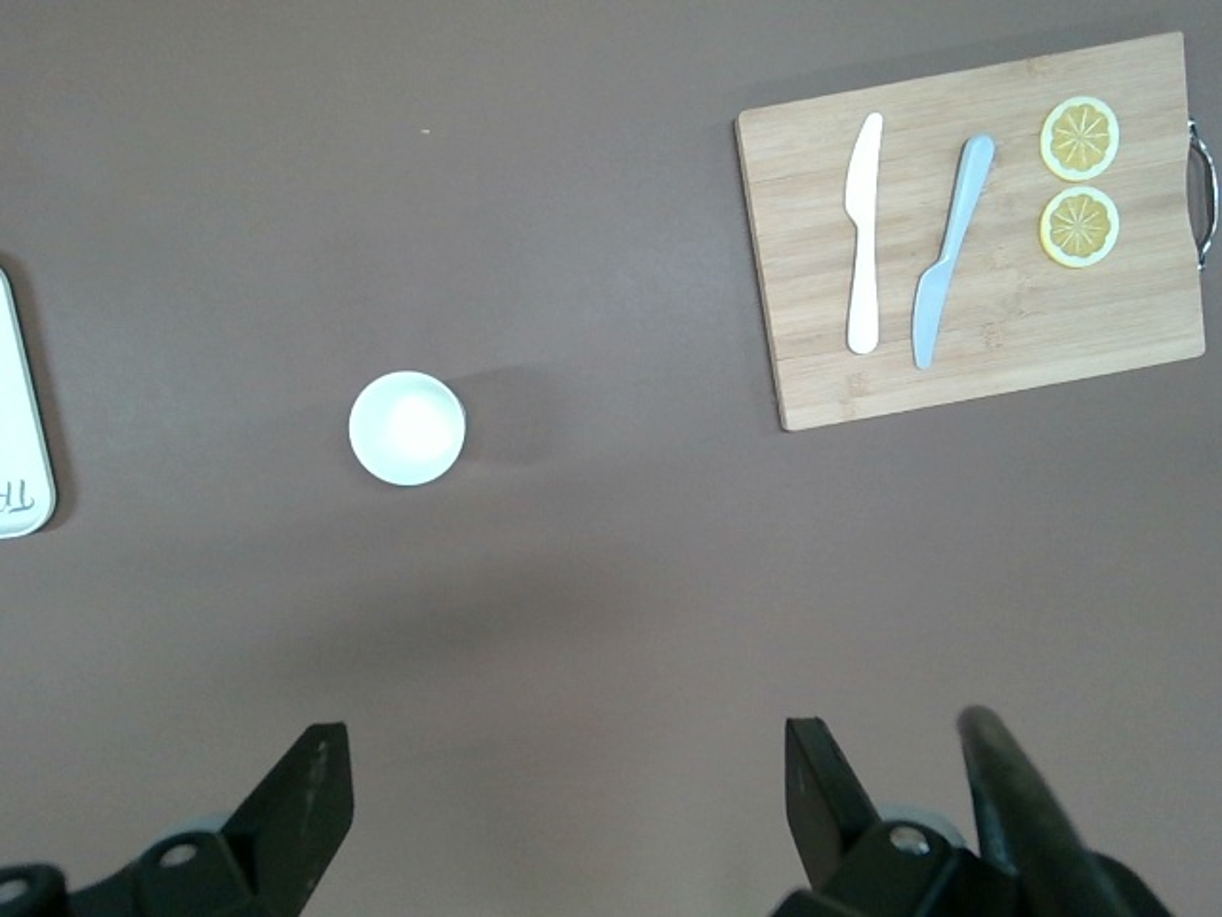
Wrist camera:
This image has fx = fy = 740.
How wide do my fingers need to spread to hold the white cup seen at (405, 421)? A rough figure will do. 8 centimetres or so.
